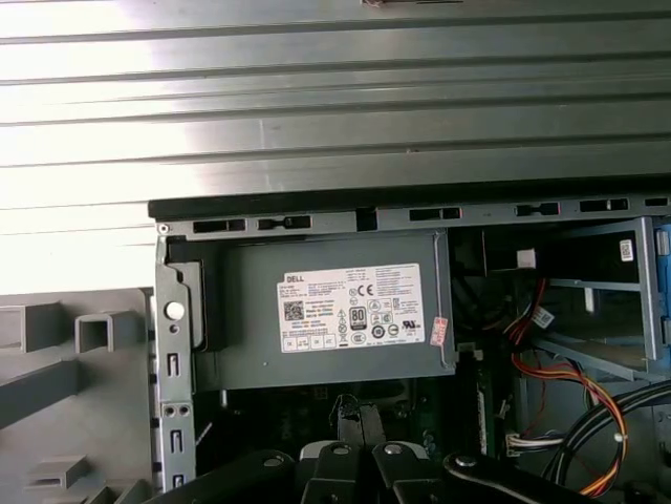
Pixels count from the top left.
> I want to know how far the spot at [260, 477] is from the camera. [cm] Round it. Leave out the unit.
10
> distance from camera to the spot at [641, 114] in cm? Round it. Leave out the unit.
40
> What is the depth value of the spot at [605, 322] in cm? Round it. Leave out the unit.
38
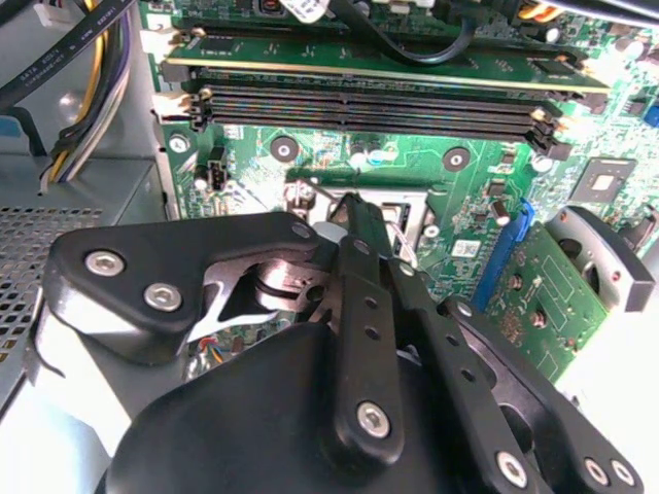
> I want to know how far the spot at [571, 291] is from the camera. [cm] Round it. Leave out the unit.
16
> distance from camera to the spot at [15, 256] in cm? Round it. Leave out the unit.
14
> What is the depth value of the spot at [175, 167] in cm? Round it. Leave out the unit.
18
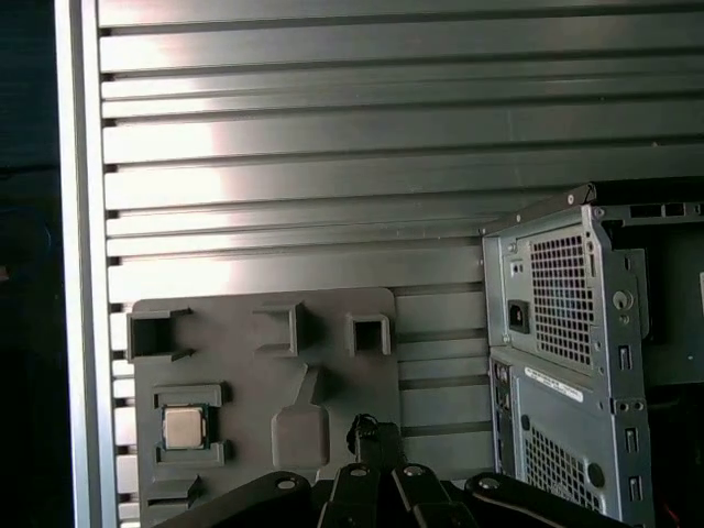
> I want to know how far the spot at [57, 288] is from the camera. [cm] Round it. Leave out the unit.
123
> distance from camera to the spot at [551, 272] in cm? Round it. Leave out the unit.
28
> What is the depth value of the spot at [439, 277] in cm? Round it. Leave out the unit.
37
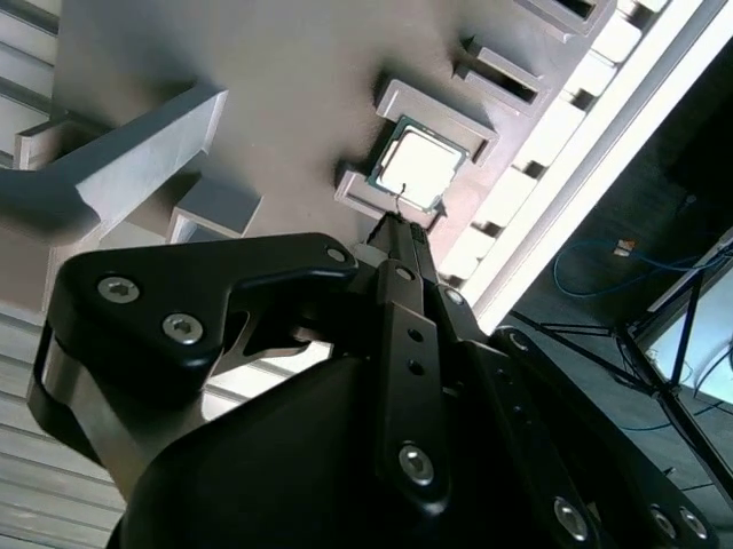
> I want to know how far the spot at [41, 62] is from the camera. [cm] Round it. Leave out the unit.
22
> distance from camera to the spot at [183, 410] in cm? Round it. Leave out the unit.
7
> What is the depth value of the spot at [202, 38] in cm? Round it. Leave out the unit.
20
